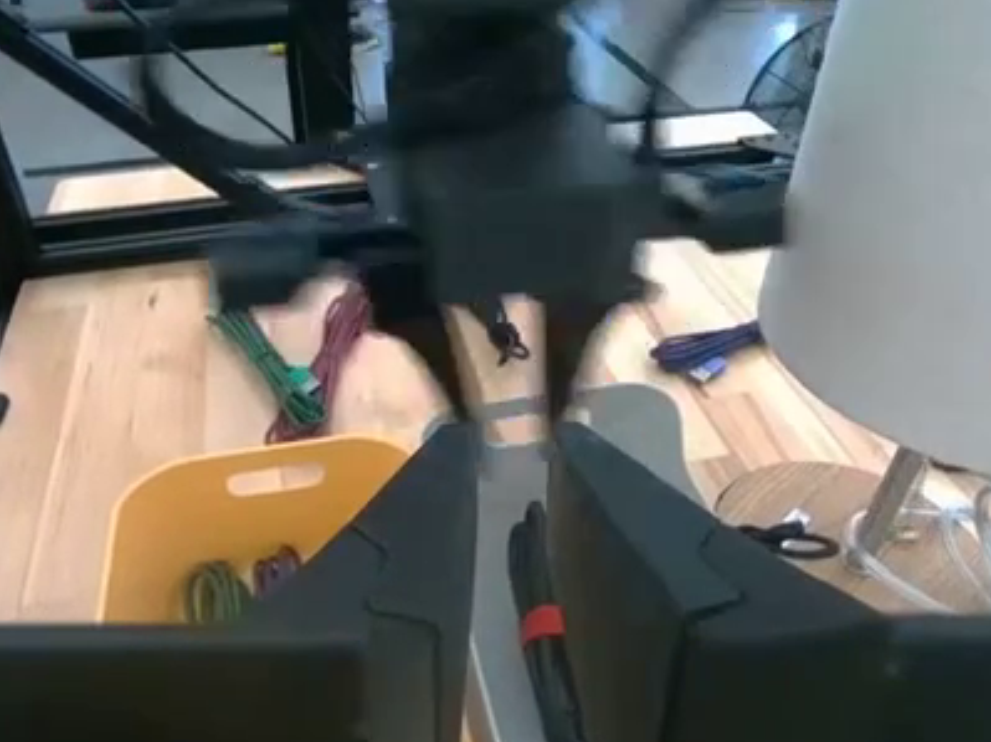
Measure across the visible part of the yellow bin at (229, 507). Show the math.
True span: about 14.0 cm
Opposite edges: (104, 576), (384, 441)
Apparent span = sqrt((384 - 104)^2 + (576 - 441)^2) = 311 px
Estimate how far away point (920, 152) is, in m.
0.233
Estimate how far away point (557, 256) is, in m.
0.206
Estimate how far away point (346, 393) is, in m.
0.551
